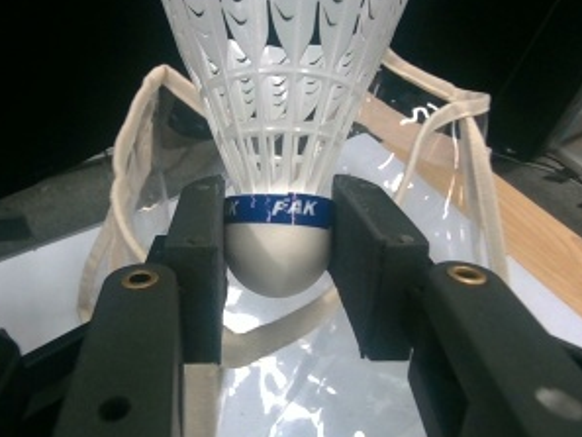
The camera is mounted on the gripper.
The white plastic shuttlecock at (279, 134) lies at roughly 98 millimeters from the camera.
The estimated depth of the surface at (232, 112) from the camera is 98 millimeters.
The camera sees the surface at (187, 226) at a depth of 84 millimeters.
